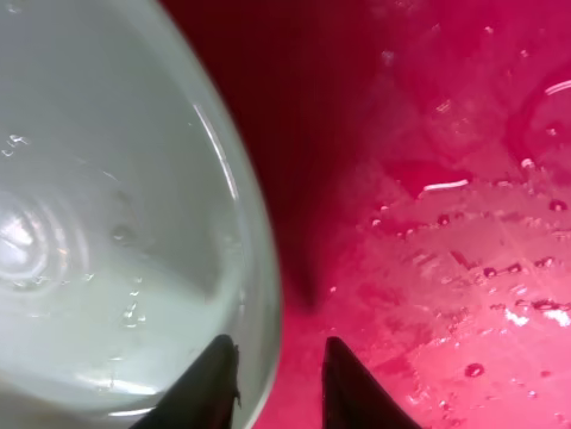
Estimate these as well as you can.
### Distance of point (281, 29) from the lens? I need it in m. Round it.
0.08

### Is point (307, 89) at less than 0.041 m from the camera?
No.

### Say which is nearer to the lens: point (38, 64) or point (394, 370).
point (38, 64)

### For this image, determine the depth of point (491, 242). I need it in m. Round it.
0.09

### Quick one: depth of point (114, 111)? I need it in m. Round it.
0.09

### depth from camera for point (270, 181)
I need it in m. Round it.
0.09

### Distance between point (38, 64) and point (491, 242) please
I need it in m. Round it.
0.11

